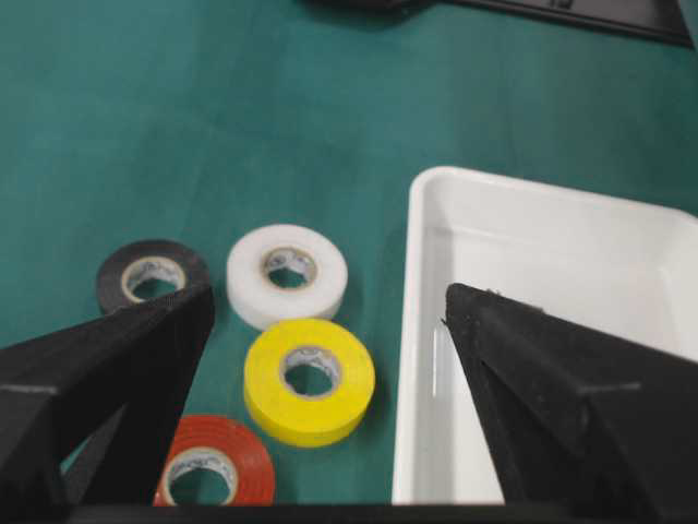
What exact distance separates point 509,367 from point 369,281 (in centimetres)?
35.1

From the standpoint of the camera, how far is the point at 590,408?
3.33 inches

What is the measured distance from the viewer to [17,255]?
431 mm

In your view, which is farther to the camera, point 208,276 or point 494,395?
point 208,276

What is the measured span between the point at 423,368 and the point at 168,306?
0.296 metres

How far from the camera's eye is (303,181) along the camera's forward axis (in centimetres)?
51.4

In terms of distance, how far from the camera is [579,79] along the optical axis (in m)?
0.667

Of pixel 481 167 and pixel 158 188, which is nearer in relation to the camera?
pixel 158 188

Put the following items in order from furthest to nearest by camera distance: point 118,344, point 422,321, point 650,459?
point 422,321 → point 118,344 → point 650,459

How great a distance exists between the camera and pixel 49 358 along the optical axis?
0.100 m

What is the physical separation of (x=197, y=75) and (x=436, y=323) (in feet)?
0.948

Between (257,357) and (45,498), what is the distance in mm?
310

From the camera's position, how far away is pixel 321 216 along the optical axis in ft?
1.624

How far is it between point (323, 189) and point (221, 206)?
0.075 m

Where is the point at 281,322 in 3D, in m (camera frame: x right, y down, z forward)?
(-0.037, 0.029, 0.410)

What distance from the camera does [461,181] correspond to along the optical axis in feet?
1.583

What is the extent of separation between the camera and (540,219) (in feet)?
1.636

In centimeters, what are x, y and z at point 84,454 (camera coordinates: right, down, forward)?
(-4.5, 3.1, 12.2)

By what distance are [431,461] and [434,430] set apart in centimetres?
1.9

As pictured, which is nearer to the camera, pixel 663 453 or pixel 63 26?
pixel 663 453

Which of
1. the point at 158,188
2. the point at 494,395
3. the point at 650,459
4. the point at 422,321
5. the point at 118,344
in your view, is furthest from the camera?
the point at 158,188

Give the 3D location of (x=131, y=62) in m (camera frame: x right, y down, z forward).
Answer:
(-0.172, -0.169, 0.570)

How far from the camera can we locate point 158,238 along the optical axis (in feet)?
1.501
